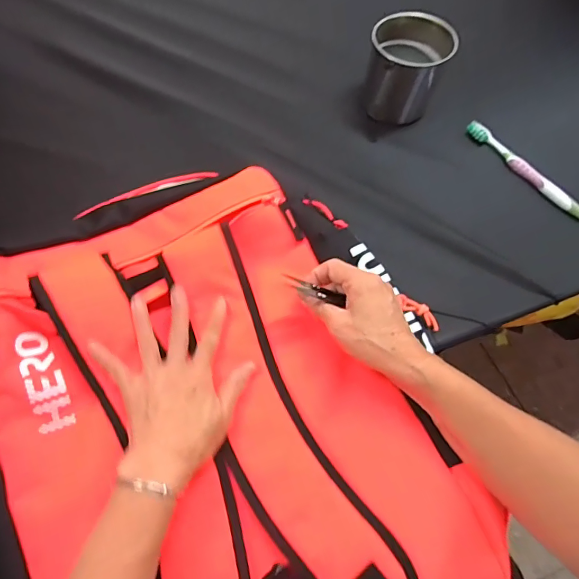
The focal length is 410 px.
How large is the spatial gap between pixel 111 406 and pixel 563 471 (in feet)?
1.215

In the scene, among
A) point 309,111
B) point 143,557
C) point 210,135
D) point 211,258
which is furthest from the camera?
point 309,111

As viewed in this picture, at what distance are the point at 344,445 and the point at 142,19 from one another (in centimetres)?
72.8

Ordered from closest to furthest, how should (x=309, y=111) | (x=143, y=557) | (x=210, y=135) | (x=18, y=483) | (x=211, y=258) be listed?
(x=143, y=557), (x=18, y=483), (x=211, y=258), (x=210, y=135), (x=309, y=111)

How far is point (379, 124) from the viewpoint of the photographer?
1.996 ft

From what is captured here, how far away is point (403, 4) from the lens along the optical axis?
930 millimetres

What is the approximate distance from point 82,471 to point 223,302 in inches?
7.78

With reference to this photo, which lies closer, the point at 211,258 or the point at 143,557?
the point at 143,557

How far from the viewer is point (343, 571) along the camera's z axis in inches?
12.56

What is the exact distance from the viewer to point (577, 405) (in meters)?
1.293

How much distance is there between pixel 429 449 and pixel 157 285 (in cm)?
29.6

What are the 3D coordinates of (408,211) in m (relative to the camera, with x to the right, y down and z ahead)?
(0.144, -0.096, 0.526)

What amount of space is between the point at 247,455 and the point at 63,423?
17.4 centimetres

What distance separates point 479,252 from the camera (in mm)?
490

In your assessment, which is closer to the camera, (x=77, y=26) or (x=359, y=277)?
(x=359, y=277)

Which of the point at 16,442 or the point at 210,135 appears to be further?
the point at 210,135

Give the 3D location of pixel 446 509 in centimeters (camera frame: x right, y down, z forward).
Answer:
(12.8, 18.2, 34.6)

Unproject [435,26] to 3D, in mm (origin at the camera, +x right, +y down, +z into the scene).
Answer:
(180, -332, 549)

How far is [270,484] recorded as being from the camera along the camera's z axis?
1.157 feet

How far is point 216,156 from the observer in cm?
56.5

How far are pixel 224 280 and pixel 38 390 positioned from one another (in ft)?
0.664

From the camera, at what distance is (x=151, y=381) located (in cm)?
35.9

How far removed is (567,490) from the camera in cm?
31.8
